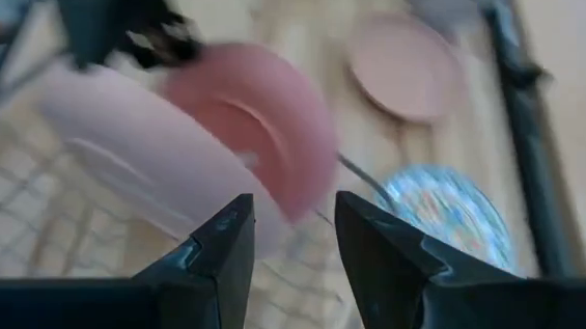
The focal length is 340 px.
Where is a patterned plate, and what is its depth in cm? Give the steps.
Location: (444, 207)
Edge pixels: (391, 178), (509, 235)
Span in pixels = sqrt((509 - 391)**2 + (235 - 178)**2) = 131 px
Real span ~ 17.8 cm
Depth = focal length * real span / span in pixels = 340 * 17.8 / 131 = 46.2 cm
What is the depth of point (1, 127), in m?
0.364
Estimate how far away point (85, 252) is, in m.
0.338
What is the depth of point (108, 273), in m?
0.336
